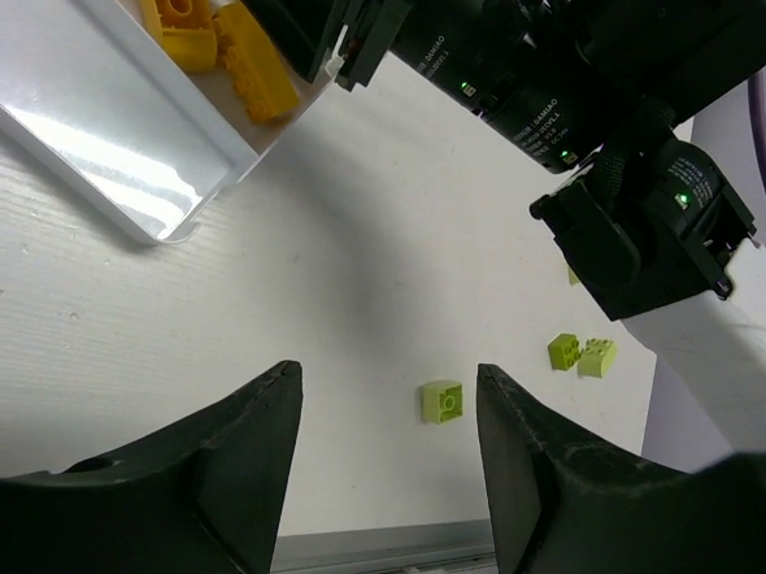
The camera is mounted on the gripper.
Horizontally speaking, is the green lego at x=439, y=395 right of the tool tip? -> Yes
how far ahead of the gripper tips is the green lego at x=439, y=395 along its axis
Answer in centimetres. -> 15.1 centimetres from the fingertips.
